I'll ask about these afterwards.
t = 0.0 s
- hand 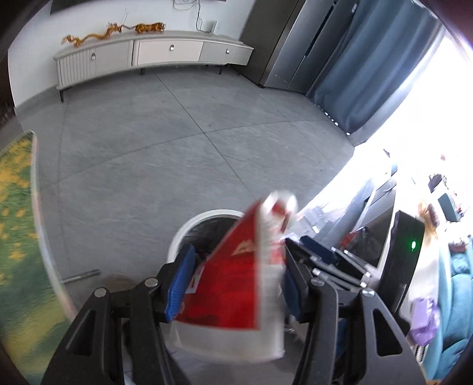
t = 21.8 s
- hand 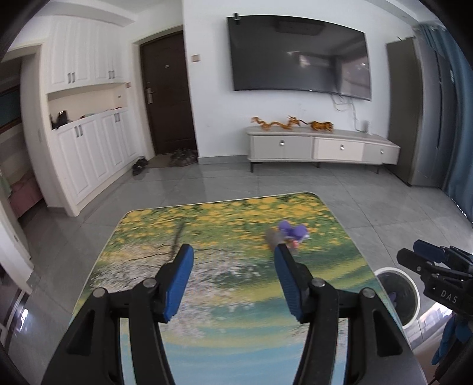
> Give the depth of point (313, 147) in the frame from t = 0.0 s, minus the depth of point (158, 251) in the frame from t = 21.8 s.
892 millimeters.
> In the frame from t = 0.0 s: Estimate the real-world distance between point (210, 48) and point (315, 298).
Roughly 1809 millimeters.
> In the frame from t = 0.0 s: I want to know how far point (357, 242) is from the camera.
Roughly 609 millimeters.
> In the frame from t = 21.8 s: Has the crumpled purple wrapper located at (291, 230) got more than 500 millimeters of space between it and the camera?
No.
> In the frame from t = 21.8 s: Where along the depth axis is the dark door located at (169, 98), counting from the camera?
Roughly 2280 millimeters.
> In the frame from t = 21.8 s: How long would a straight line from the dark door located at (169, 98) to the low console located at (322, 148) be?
Roughly 2209 millimeters.
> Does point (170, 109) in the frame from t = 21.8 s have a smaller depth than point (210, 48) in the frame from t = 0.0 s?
No.
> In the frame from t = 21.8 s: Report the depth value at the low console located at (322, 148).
Roughly 1579 millimeters.
